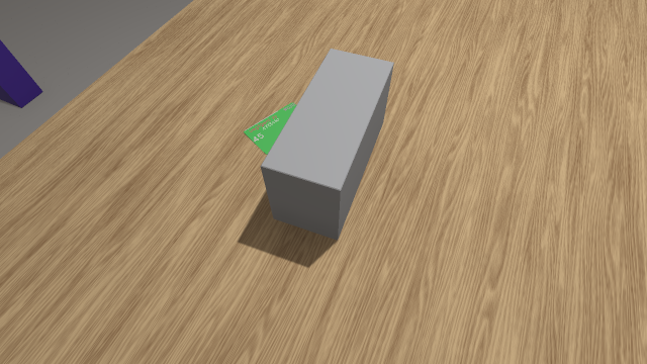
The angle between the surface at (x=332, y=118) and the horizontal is 0 deg.
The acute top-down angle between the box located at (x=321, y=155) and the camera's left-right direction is 69 deg.
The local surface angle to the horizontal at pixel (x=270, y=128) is 0 deg.
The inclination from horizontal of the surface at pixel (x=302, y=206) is 90 deg.
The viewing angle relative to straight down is 35 deg.
